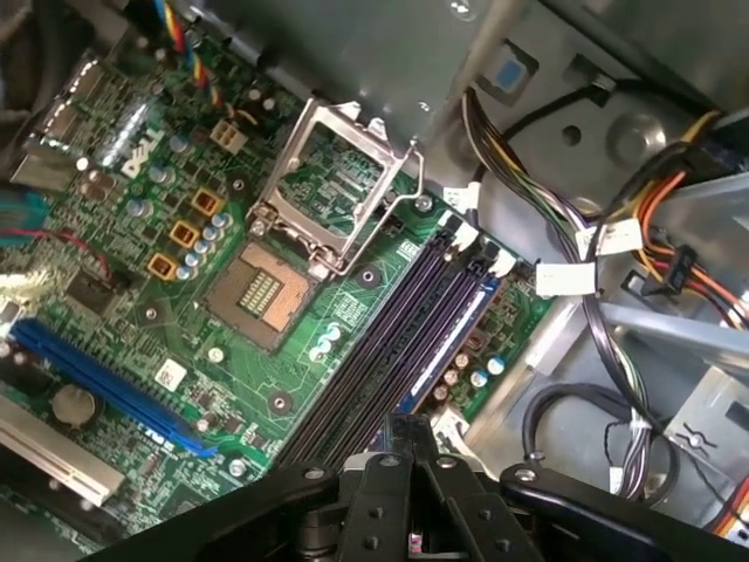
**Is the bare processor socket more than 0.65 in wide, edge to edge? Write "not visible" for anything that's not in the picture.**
Yes

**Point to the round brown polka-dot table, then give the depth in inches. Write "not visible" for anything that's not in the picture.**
not visible

